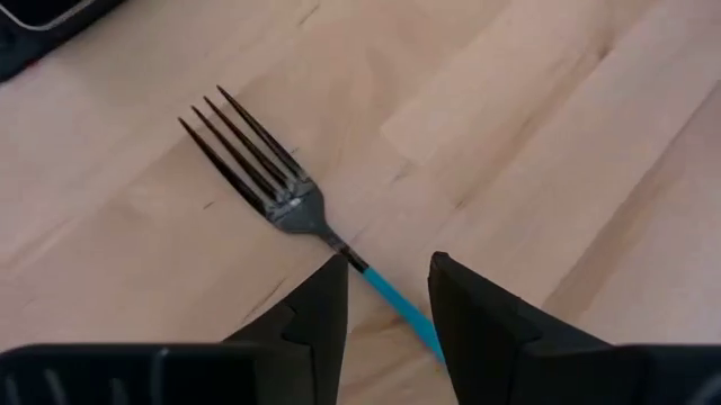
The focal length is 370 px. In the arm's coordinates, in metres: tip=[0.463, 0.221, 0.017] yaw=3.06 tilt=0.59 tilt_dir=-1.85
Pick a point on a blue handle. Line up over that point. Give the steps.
Blue handle: at (421, 325)
Where the gripper would land: (380, 269)
Gap right in the picture ~ 0.015 m
Gap up in the picture ~ -0.020 m
Picture right, in the arm's axes = (cos(yaw), sin(yaw)) = (cos(3.06), sin(3.06)) = (-0.997, 0.082)
Picture up, in the arm's axes = (-sin(yaw), cos(yaw)) = (-0.082, -0.997)
Move = gap right * picture right + gap up * picture up = 0.015 * (-0.997, 0.082) + (-0.020) * (-0.082, -0.997) = (-0.013, 0.021) m
New position = tip + move = (0.463, 0.221) + (-0.013, 0.021) = (0.450, 0.242) m
Length of the move = sqrt((-0.013)**2 + 0.021**2) = 0.025 m
Lined up already (within 0.02 m)? 0.025 >= 0.02, so no
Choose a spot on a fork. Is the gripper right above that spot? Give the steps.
Fork: at (286, 201)
Where the gripper would land: (380, 269)
Gap right in the picture ~ -0.033 m
Gap up in the picture ~ 0.022 m
Picture right, in the arm's axes = (cos(yaw), sin(yaw)) = (cos(3.06), sin(3.06)) = (-0.997, 0.082)
Picture up, in the arm's axes = (-sin(yaw), cos(yaw)) = (-0.082, -0.997)
Move = gap right * picture right + gap up * picture up = -0.033 * (-0.997, 0.082) + 0.022 * (-0.082, -0.997) = (0.031, -0.025) m
New position = tip + move = (0.463, 0.221) + (0.031, -0.025) = (0.494, 0.196) m
Length of the move = sqrt(0.031**2 + (-0.025)**2) = 0.040 m
Lined up (within 0.02 m)? 0.040 >= 0.02, so no
